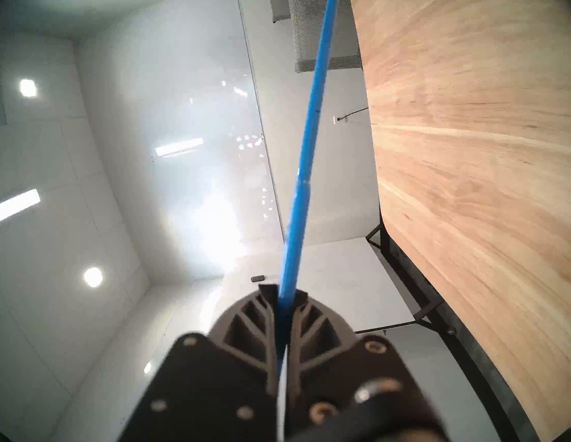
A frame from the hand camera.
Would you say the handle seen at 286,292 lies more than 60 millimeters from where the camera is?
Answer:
Yes.
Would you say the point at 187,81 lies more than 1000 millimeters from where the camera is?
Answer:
Yes.
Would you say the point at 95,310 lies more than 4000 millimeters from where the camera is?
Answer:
No.
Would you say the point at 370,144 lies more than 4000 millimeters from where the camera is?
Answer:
No.
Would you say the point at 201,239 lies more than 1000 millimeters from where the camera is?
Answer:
Yes.
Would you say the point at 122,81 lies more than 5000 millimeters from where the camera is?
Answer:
No.
